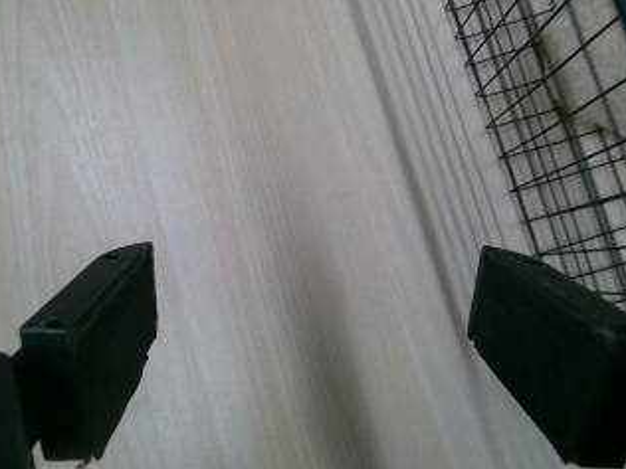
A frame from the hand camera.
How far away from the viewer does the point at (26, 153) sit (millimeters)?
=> ~171 mm.
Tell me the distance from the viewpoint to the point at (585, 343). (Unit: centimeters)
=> ~7.0 cm.
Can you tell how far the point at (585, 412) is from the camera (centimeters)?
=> ~7.0 cm.
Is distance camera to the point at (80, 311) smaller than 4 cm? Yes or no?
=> No.
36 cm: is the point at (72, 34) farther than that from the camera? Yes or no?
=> No.
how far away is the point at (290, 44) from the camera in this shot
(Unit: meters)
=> ~0.181 m.
